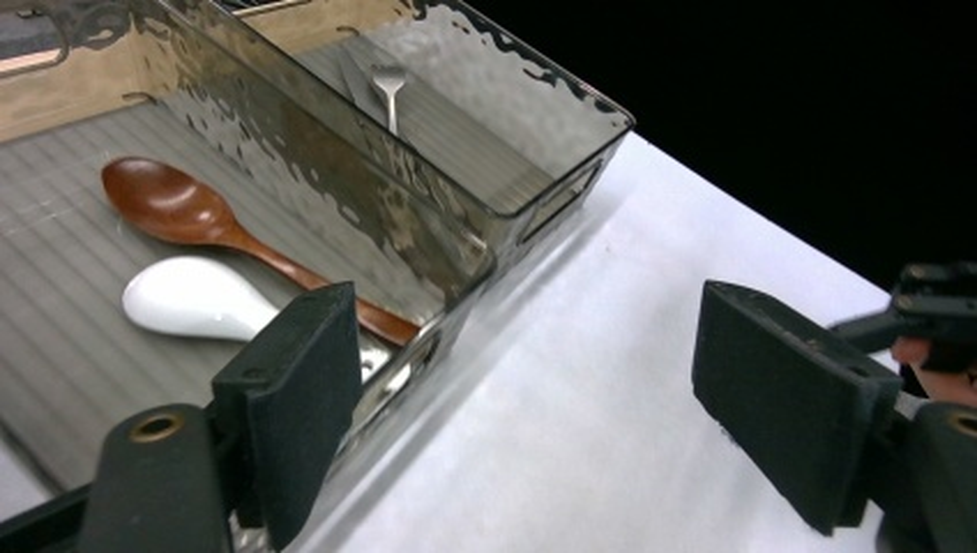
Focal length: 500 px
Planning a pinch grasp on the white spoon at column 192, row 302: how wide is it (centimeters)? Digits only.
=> 3.7
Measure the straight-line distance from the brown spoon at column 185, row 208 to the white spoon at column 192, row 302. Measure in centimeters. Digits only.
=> 5.6
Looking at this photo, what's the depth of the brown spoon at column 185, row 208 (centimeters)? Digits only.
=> 24.9
